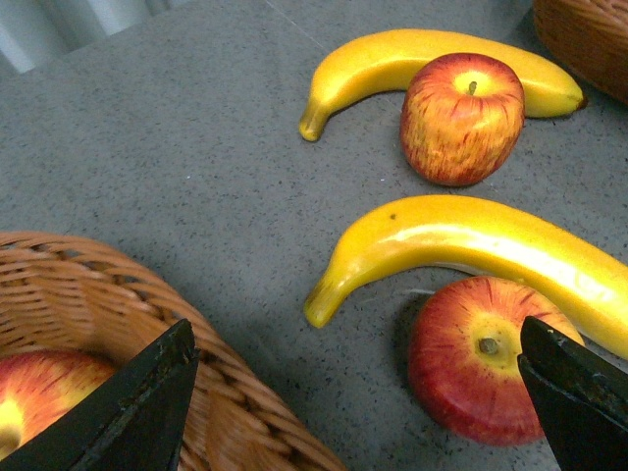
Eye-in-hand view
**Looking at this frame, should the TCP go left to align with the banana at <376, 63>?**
no

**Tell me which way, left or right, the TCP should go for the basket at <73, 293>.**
left

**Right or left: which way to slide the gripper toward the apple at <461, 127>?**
right

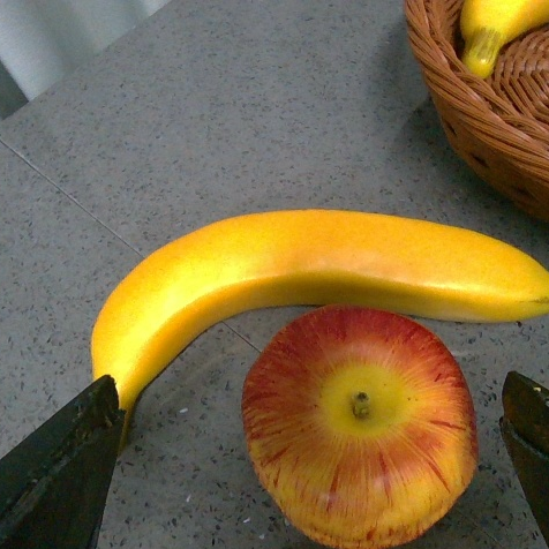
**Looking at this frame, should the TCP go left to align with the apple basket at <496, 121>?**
no

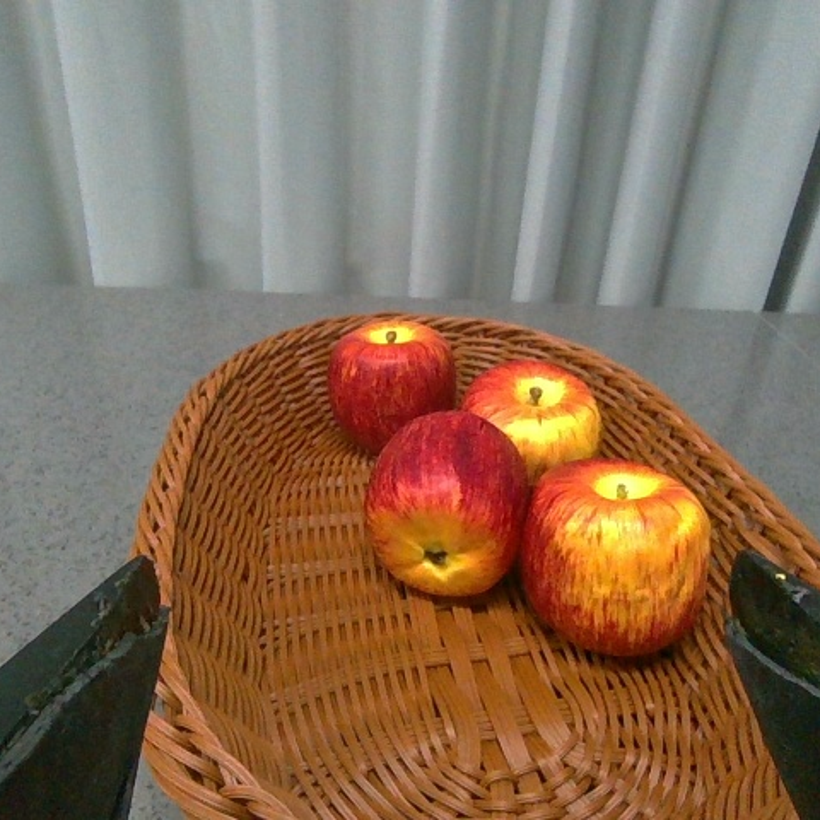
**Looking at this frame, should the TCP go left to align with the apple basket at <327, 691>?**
yes

